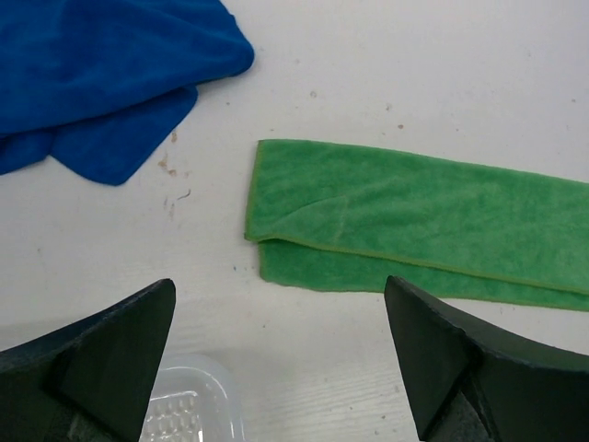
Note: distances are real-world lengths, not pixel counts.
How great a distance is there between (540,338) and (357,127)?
305 mm

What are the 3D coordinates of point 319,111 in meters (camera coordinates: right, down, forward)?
(0.022, -0.127, 0.407)

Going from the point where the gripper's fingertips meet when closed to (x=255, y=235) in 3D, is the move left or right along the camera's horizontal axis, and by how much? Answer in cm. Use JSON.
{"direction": "left", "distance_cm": 3.6}

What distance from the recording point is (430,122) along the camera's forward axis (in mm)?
424

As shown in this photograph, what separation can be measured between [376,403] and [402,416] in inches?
1.12

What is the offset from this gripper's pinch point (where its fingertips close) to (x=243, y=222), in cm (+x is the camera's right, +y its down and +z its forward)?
(-5.0, -2.6, 21.9)

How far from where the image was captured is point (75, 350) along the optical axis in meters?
0.081

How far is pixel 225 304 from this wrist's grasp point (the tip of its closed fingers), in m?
0.216

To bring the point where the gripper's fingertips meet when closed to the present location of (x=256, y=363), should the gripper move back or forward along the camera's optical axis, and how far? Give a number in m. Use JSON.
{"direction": "forward", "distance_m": 0.191}

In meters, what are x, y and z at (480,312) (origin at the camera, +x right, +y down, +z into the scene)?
(0.193, 0.095, 0.381)

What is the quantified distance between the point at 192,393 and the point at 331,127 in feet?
1.002

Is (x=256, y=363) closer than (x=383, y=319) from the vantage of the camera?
Yes

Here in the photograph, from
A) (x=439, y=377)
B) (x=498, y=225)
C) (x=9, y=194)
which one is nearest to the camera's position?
(x=439, y=377)

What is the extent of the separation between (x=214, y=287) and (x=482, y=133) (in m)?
0.358

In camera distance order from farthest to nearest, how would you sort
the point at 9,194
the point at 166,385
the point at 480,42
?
the point at 480,42, the point at 9,194, the point at 166,385

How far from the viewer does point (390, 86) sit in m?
0.427

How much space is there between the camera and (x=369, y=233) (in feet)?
1.231

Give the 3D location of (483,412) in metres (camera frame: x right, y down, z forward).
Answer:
(0.038, 0.039, 0.074)

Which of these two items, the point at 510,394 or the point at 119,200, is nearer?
the point at 510,394

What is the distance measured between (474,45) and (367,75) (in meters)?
0.158

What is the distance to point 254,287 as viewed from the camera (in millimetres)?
354

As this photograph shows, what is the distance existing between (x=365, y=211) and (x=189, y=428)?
0.266 meters

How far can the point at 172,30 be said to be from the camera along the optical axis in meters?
0.372

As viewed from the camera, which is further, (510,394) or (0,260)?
(0,260)

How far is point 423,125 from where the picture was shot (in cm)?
42.1

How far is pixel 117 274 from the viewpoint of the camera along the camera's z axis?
339 millimetres

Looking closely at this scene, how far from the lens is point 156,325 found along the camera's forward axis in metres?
0.128
